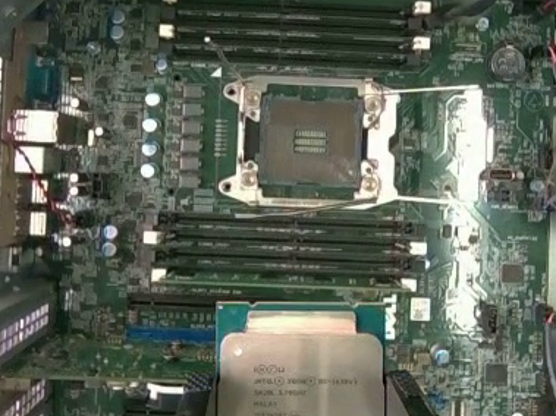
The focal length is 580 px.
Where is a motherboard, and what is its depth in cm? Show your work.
Location: (304, 145)
Endpoints: (74, 217), (546, 219)
Apparent size = √((546 − 74)² + (219 − 217)²) = 472 px
Real size ≈ 27.5 cm
Depth = focal length × real size / apparent size = 580 × 27.5 / 472 = 33.8 cm
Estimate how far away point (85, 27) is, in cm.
34.1
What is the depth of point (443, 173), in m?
0.341
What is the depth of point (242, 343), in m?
0.144
